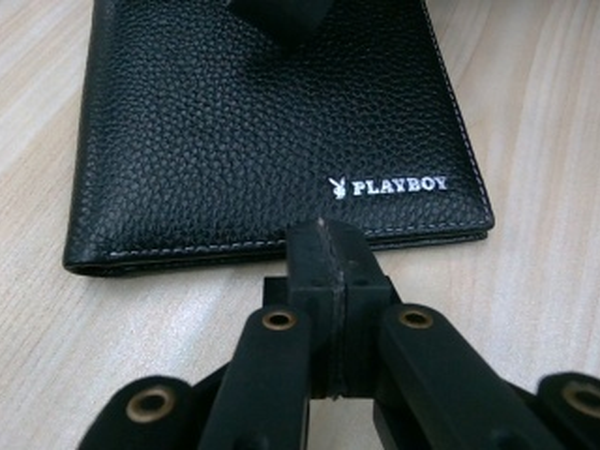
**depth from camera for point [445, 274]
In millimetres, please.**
116

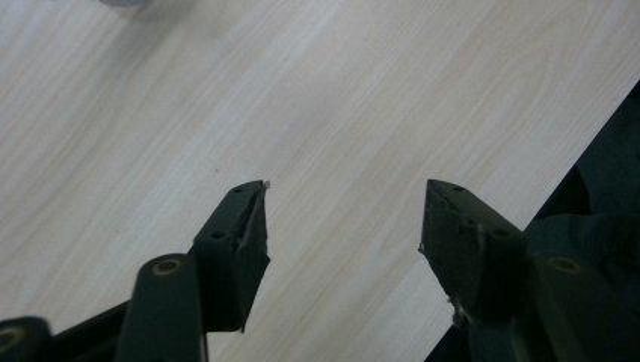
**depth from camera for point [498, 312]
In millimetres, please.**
72

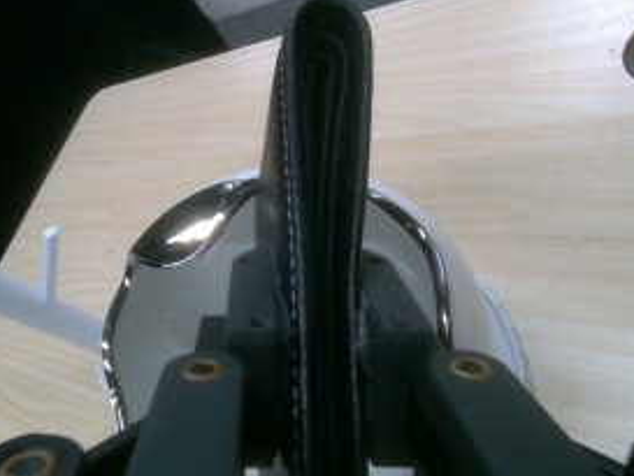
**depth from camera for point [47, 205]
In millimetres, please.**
501

